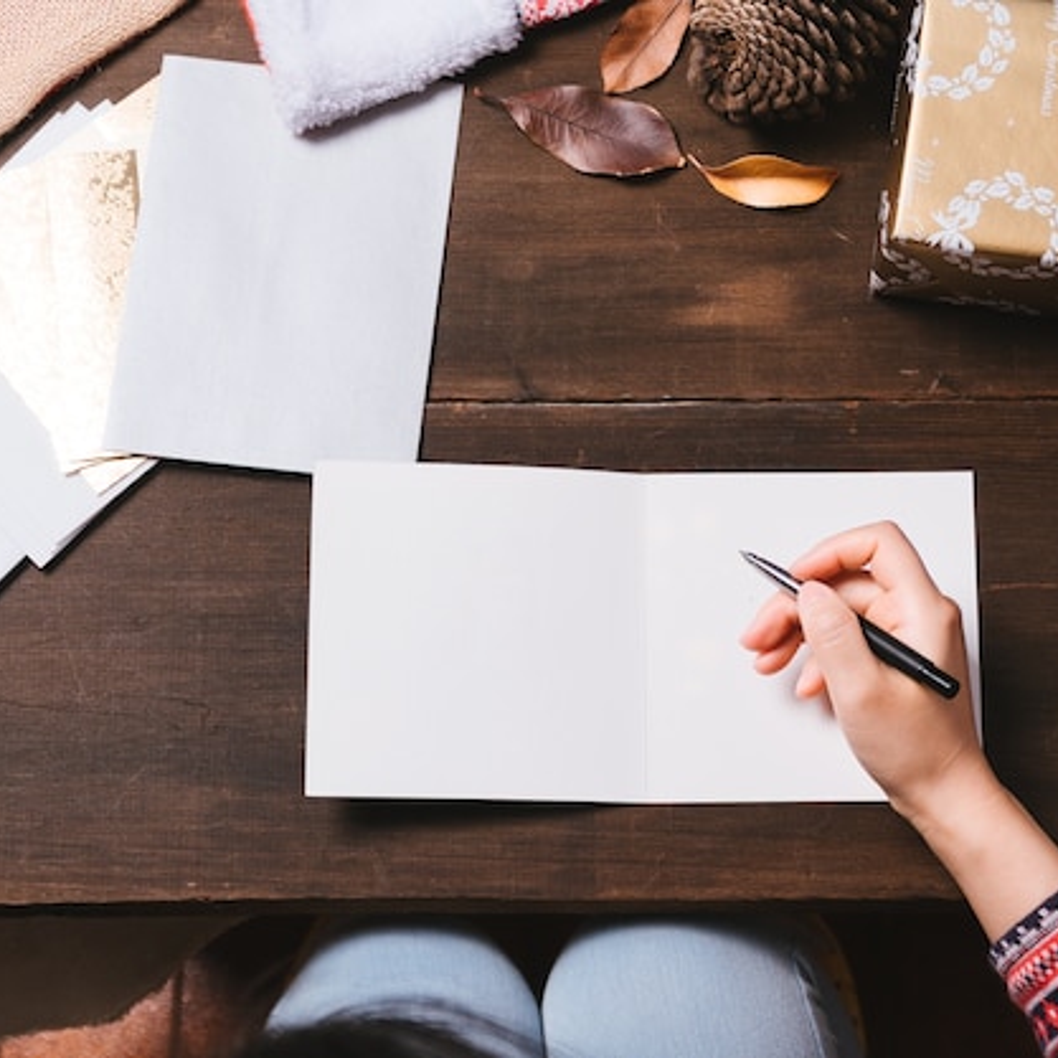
[request] In the real world, how long is the open greeting card? No need to be exact.
[reply] about 0.30 m
[request] In the real world, how long is the dried brown leaf @ (594, 130)? No need to be exact.
[reply] about 0.10 m
[request] Hey, how wide's the dried brown leaf @ (594, 130)? No need to be exact.
[reply] about 0.04 m
[request] If you stretched a string from the open greeting card @ (584, 630) straight to the black ballpoint pen @ (874, 638), how long would it be? No need to be exact.
[reply] about 0.13 m
[request] Say the depth of the open greeting card. No need to be exact.
[reply] about 1.04 m
